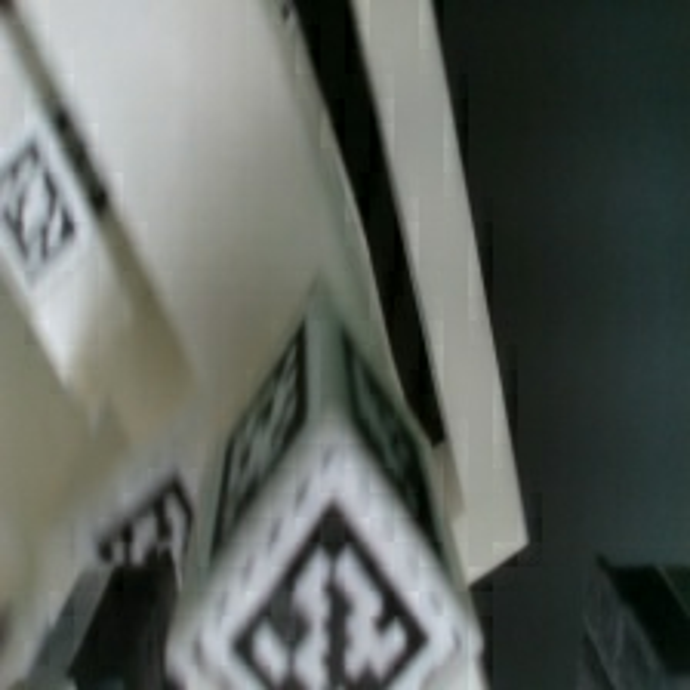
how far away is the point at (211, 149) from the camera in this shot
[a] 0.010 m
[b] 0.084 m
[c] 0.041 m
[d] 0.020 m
[b]
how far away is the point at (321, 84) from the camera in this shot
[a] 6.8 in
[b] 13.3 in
[a]
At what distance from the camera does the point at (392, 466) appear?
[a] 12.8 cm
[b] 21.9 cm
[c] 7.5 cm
[c]
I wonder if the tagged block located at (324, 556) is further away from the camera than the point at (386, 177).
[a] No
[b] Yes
[a]
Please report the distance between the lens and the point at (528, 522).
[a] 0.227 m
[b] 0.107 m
[a]
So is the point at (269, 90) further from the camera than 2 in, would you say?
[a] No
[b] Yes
[b]
